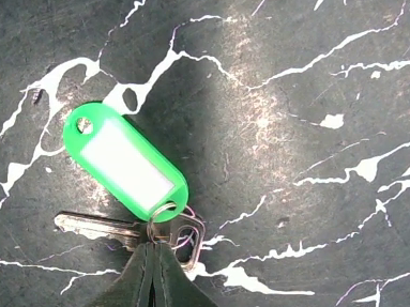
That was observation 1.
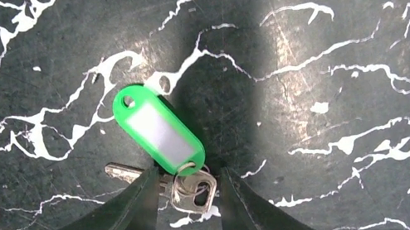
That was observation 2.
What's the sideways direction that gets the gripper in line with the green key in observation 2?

left

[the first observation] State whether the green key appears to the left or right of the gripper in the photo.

left

